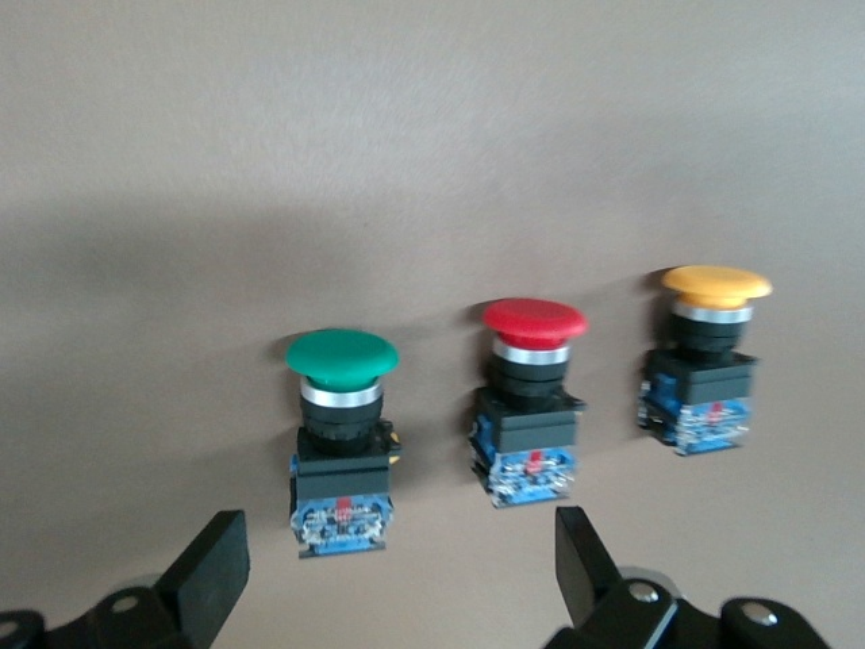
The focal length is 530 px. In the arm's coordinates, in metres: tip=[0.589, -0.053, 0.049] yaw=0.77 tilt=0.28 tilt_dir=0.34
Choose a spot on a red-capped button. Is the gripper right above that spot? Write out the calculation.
Red-capped button: pixel (527, 323)
Where the gripper would land: (387, 480)
Offset right in the image ~ 0.051 m
Offset up in the image ~ 0.054 m
Image right, in the arm's axes = (cos(yaw), sin(yaw)) = (cos(0.77), sin(0.77)) = (0.718, 0.696)
Image up, in the arm's axes = (-sin(yaw), cos(yaw)) = (-0.696, 0.718)
Move = offset right * image right + offset up * image up = 0.051 * (0.718, 0.696) + 0.054 * (-0.696, 0.718) = (-0.001, 0.074) m
New position = tip + move = (0.589, -0.053) + (-0.001, 0.074) = (0.588, 0.021) m
Length of the move = sqrt((-0.001)**2 + 0.074**2) = 0.074 m
Lined up (within 0.02 m)? 0.074 >= 0.02, so no
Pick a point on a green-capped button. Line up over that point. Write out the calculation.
Green-capped button: pixel (341, 358)
Where the gripper would land: (387, 480)
Offset right in the image ~ -0.013 m
Offset up in the image ~ 0.045 m
Image right, in the arm's axes = (cos(yaw), sin(yaw)) = (cos(0.77), sin(0.77)) = (0.718, 0.696)
Image up, in the arm's axes = (-sin(yaw), cos(yaw)) = (-0.696, 0.718)
Move = offset right * image right + offset up * image up = -0.013 * (0.718, 0.696) + 0.045 * (-0.696, 0.718) = (-0.041, 0.023) m
New position = tip + move = (0.589, -0.053) + (-0.041, 0.023) = (0.548, -0.030) m
Length of the move = sqrt((-0.041)**2 + 0.023**2) = 0.047 m
Lined up to begin with (within 0.02 m)? 0.047 >= 0.02, so no
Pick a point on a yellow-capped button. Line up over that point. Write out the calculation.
Yellow-capped button: pixel (707, 287)
Where the gripper would land: (387, 480)
Offset right in the image ~ 0.131 m
Offset up in the image ~ 0.062 m
Image right, in the arm's axes = (cos(yaw), sin(yaw)) = (cos(0.77), sin(0.77)) = (0.718, 0.696)
Image up, in the arm's axes = (-sin(yaw), cos(yaw)) = (-0.696, 0.718)
Move = offset right * image right + offset up * image up = 0.131 * (0.718, 0.696) + 0.062 * (-0.696, 0.718) = (0.051, 0.136) m
New position = tip + move = (0.589, -0.053) + (0.051, 0.136) = (0.640, 0.083) m
Length of the move = sqrt(0.051**2 + 0.136**2) = 0.145 m
Lined up to begin with (within 0.02 m)? 0.145 >= 0.02, so no
